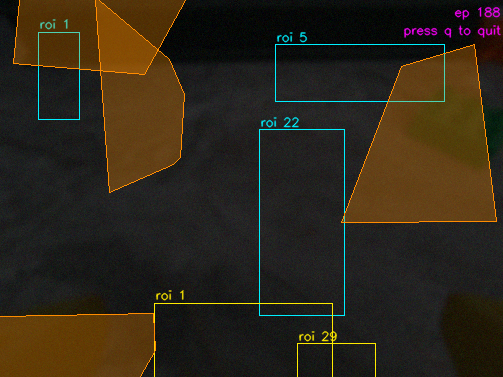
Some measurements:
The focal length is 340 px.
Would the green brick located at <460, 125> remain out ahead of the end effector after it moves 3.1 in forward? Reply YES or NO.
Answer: YES
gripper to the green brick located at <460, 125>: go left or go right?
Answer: Right
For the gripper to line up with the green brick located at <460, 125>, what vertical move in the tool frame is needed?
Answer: 0.9 in up
